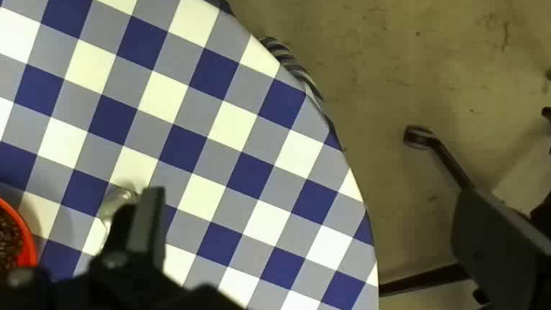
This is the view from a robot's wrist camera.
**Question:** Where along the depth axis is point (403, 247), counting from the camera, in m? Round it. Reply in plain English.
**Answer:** The camera is separated from point (403, 247) by 1.5 meters.

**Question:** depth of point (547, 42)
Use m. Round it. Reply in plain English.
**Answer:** The camera is separated from point (547, 42) by 1.4 meters.

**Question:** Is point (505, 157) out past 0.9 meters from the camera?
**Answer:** Yes.

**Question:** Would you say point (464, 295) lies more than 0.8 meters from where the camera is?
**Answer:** Yes.

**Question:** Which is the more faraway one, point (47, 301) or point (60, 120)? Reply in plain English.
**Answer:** Out of point (47, 301) and point (60, 120), the one further from the camera is point (60, 120).

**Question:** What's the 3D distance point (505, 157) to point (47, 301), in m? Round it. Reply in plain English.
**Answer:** Straight-line distance, point (505, 157) to point (47, 301): 1.5 meters.

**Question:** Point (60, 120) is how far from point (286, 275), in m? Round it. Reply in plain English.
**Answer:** The vector from point (286, 275) to point (60, 120) has a length of 0.3 meters.

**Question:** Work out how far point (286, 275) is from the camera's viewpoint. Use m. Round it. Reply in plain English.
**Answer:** Point (286, 275) is at a depth of 0.6 meters.

